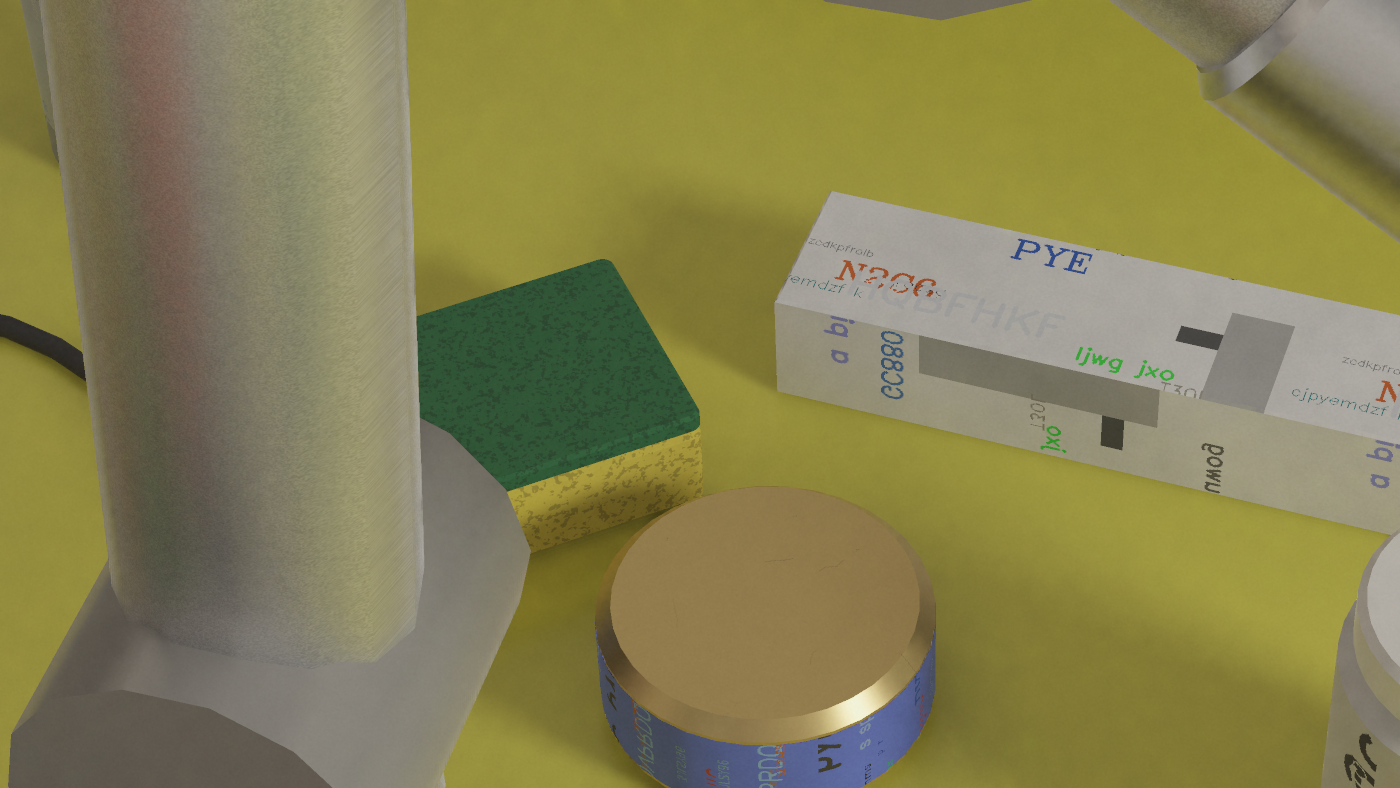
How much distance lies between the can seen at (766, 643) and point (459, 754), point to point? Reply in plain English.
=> Point (459, 754) lies at a distance from the can seen at (766, 643) of about 3.4 inches.
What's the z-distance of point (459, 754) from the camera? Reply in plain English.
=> In this image, the depth of point (459, 754) is roughly 38.3 inches.
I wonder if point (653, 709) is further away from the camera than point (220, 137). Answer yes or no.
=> Yes
